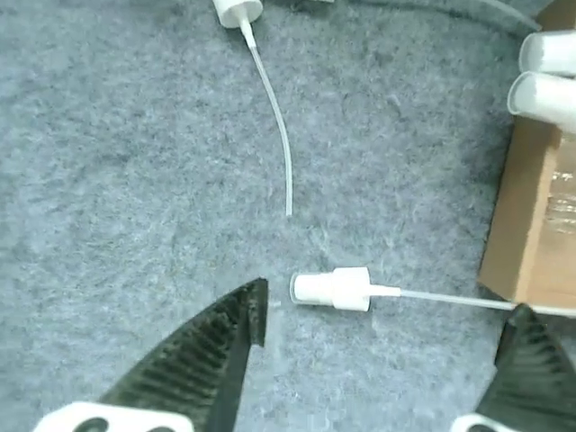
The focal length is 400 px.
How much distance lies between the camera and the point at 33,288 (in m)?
0.24

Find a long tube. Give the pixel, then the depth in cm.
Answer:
(278, 117), 22.0 cm

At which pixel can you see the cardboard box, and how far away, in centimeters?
(538, 226), 18.8 centimeters

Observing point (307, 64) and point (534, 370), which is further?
point (307, 64)

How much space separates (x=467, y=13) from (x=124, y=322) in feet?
0.85

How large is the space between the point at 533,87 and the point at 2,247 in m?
0.29

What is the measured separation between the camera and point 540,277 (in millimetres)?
230

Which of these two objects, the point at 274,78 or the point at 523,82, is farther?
the point at 274,78

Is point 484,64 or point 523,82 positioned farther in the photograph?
point 484,64

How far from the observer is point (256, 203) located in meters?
0.23

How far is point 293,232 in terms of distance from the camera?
0.763 feet

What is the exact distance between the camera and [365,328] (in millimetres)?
237

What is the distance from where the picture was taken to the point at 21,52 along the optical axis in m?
0.23

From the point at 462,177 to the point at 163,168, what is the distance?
0.554 ft

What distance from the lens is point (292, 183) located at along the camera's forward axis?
0.23m

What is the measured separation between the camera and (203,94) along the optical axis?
0.746 feet

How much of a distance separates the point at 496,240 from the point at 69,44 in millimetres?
258

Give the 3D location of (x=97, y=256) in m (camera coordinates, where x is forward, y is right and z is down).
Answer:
(0.237, -0.117, 0.024)

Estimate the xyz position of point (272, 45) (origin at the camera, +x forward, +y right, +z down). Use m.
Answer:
(0.224, -0.015, -0.094)
